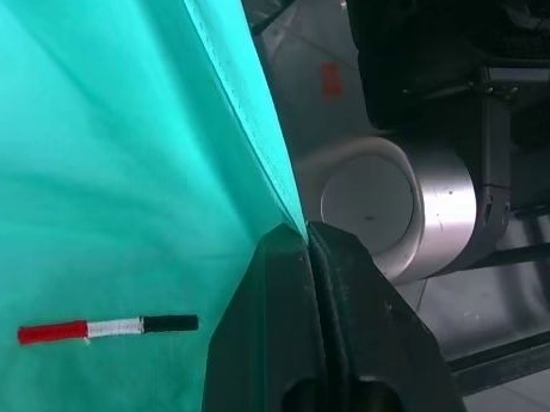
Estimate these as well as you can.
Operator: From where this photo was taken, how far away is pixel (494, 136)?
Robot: 0.260 m
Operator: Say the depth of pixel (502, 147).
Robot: 0.265 m
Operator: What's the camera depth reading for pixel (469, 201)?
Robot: 0.262 m
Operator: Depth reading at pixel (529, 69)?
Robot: 0.244 m
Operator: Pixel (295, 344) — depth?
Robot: 0.064 m
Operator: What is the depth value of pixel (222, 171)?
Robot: 0.103 m
